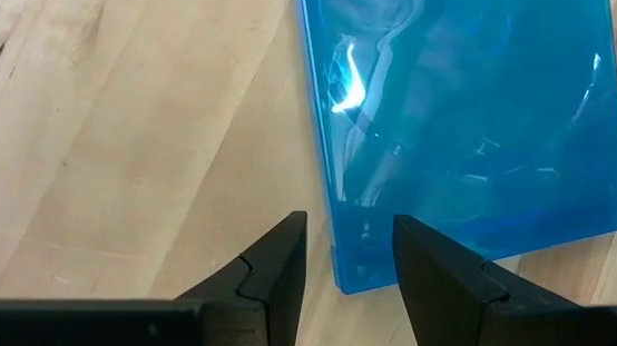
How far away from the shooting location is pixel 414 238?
0.087m

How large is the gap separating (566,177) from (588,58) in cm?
5.4

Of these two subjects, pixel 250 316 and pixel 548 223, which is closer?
pixel 250 316

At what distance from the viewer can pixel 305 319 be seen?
0.137 meters

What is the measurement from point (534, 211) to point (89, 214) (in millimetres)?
171

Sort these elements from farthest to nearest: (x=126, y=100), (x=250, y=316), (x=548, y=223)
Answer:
(x=548, y=223) → (x=126, y=100) → (x=250, y=316)

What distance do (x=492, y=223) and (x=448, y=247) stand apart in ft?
0.256

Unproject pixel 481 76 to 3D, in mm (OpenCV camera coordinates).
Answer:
(71, -40, 144)

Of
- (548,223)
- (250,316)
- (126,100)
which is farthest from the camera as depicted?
(548,223)

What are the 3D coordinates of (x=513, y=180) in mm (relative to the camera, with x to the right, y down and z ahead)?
(86, 3, 146)

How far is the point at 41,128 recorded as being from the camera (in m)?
0.123

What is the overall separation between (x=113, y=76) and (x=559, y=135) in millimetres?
178

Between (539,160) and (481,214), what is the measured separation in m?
0.035

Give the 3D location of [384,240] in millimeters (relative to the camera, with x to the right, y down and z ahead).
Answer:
(29, 26, 138)

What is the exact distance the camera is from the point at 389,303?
14.3cm

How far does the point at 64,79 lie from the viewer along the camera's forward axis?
12.4 centimetres

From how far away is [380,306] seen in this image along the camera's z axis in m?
0.142

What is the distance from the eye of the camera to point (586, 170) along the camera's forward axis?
0.495 ft

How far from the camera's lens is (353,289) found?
13.5 cm

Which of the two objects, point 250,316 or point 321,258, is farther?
point 321,258

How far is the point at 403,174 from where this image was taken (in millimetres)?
139

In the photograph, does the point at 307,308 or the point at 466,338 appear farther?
the point at 307,308

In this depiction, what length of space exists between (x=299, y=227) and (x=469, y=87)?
0.098 metres
